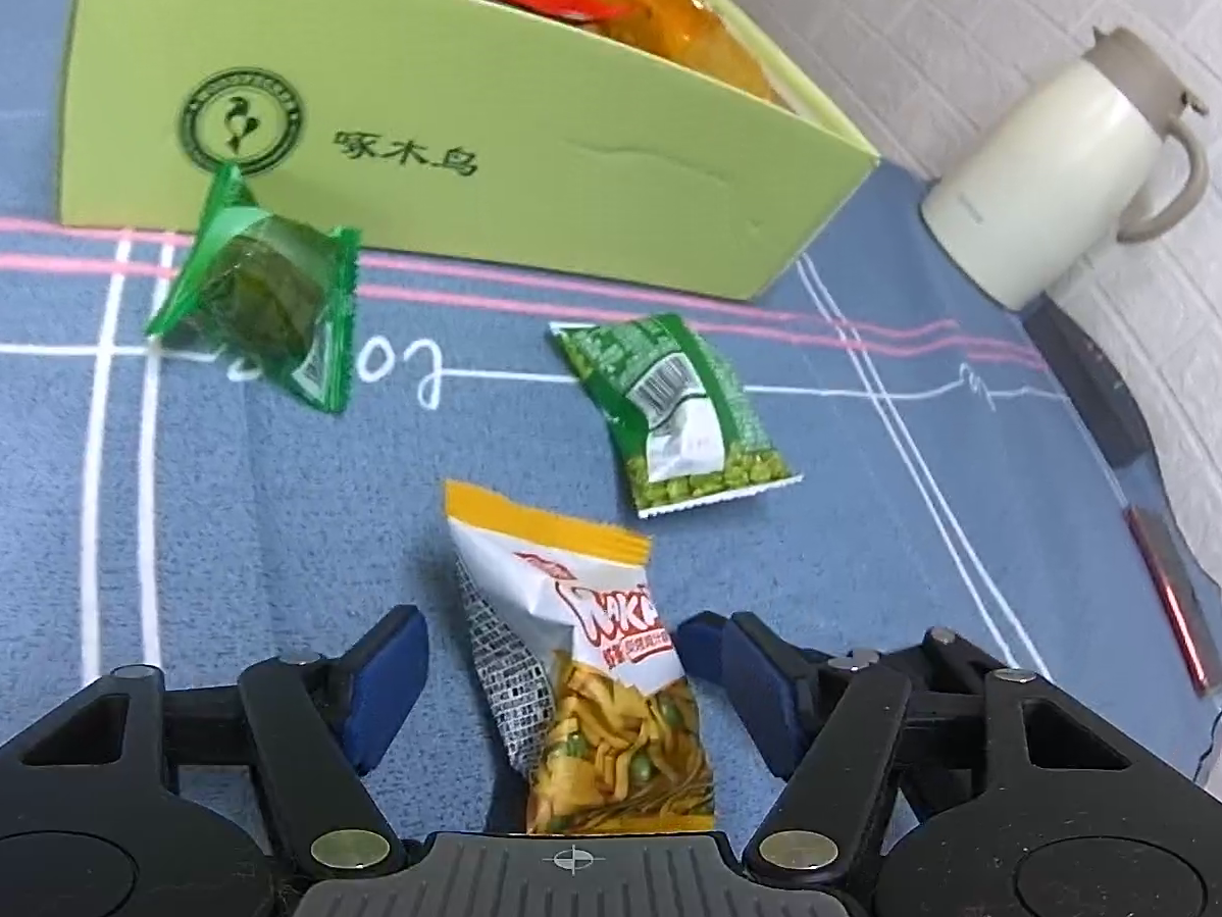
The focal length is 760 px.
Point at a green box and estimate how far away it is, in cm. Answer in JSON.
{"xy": [434, 120], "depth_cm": 20.1}
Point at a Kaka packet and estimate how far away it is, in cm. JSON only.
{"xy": [580, 677], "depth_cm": 13.6}
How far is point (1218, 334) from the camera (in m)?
0.469
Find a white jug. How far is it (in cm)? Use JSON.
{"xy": [1052, 181], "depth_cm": 48.9}
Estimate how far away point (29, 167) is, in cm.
18.0
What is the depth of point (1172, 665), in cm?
37.7
